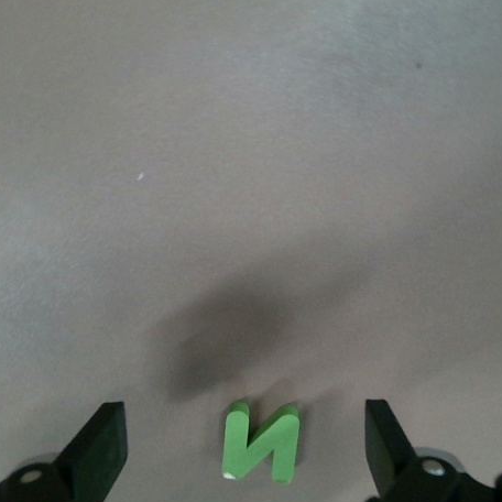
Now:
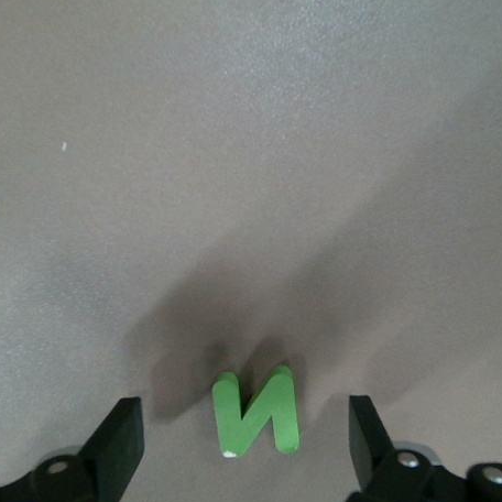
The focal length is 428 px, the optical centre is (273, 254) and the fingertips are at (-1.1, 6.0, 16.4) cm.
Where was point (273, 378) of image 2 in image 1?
[281, 417]
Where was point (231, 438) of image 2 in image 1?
[234, 462]
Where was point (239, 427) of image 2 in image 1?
[243, 454]
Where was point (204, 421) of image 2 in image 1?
[210, 440]
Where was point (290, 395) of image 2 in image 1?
[294, 434]
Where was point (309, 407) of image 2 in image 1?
[307, 446]
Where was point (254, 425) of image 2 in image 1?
[257, 455]
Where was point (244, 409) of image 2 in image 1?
[250, 438]
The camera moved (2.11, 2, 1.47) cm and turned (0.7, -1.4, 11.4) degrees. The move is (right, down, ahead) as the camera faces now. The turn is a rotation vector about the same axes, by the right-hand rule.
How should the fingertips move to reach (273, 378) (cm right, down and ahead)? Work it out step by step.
In image 1: (281, 417)
Lens distortion: small
With the camera's turn undone = (281, 417) rotated by (-0.7, 1.4, -11.4) degrees = (324, 417)
Shift in x = 324 − 273 = 51 px
Pixels from centre = 324 − 273 = 51 px
Depth = (focal length × move right − pixels from centre × move ahead) ÷ shift = (428 × 2.11 − 51 × 1.47) ÷ 51 = (903.08 − 74.97) ÷ 51 = 828.11 ÷ 51 = 16.2 cm
Right of the camera = (x − centre x) × depth ÷ focal length = (273 − 273) × 16.2 ÷ 428 = 0.0 cm
Down from the camera = (y − centre y) × depth ÷ focal length = (378 − 254) × 16.2 ÷ 428 = 4.7 cm
From the fingertips = (right, down, depth) − fingertips = (0.0, 4.7, 16.2) − (-1.1, 6.0, 16.4) = (1.1, -1.3, -0.2) cm
Would closing now pinch that exact spot? maybe
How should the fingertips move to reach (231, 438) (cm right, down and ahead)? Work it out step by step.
In image 1: (234, 462)
Lens distortion: small
With the camera's turn undone = (234, 462) rotated by (-0.7, 1.4, -11.4) degrees = (287, 471)
Shift in x = 287 − 231 = 56 px
Pixels from centre = 287 − 273 = 14 px
Depth = (focal length × move right − pixels from centre × move ahead) ÷ shift = (428 × 2.11 − 14 × 1.47) ÷ 56 = (903.08 − 20.58) ÷ 56 = 882.5 ÷ 56 = 15.8 cm
Right of the camera = (x − centre x) × depth ÷ focal length = (231 − 273) × 15.8 ÷ 428 = -1.6 cm
Down from the camera = (y − centre y) × depth ÷ focal length = (438 − 254) × 15.8 ÷ 428 = 6.8 cm
From the fingertips = (right, down, depth) − fingertips = (-1.6, 6.8, 15.8) − (-1.1, 6.0, 16.4) = (-0.5, 0.8, -0.6) cm
Would closing now pinch that exact spot? yes
